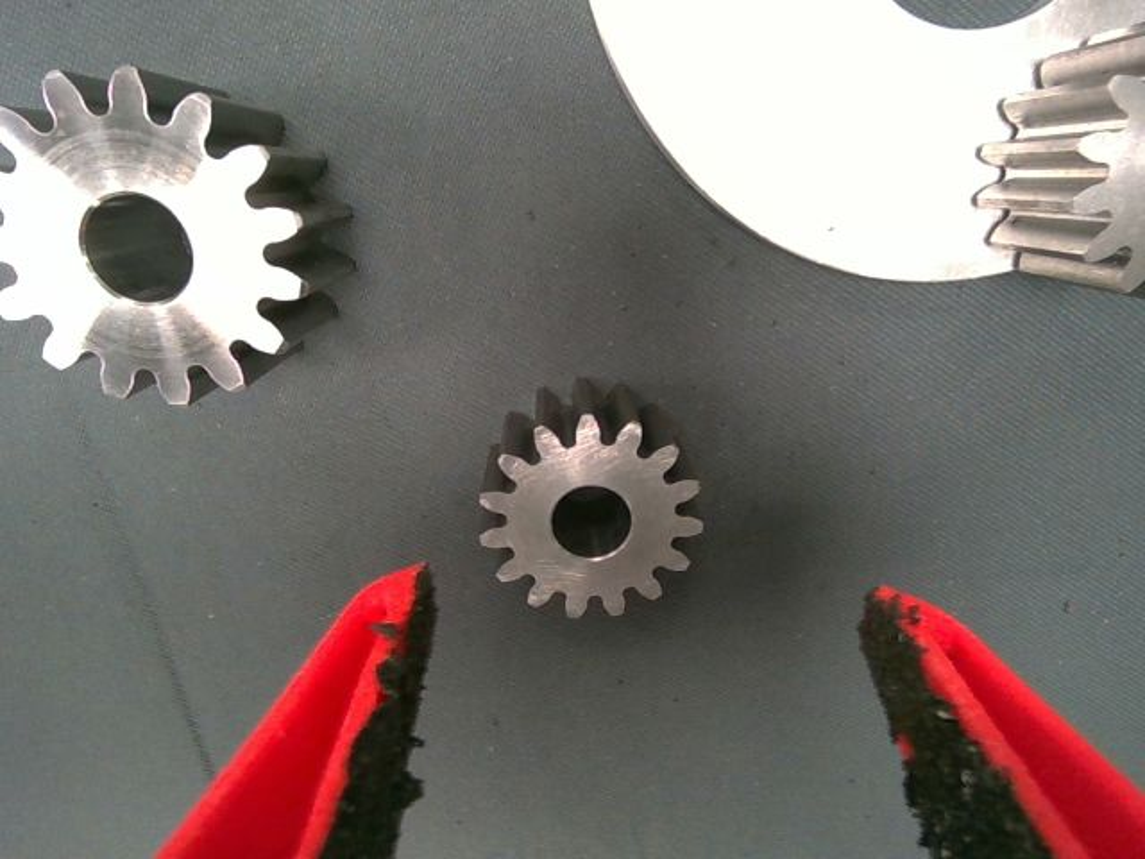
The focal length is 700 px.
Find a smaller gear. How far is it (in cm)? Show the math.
Position in the image: (591, 519)
Edge pixels: (480, 502), (696, 493)
Apparent span = √((696 - 480)² + (502 - 493)²) = 216 px
Actual span ≈ 4.1 cm
Distance = focal length × actual span / apparent span = 700 × 4.1 / 216 = 13.3 cm
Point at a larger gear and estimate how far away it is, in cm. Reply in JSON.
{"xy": [144, 242], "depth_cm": 11.4}
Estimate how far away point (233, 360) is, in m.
0.112
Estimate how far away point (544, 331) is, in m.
0.145
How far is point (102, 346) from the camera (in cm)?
11.1
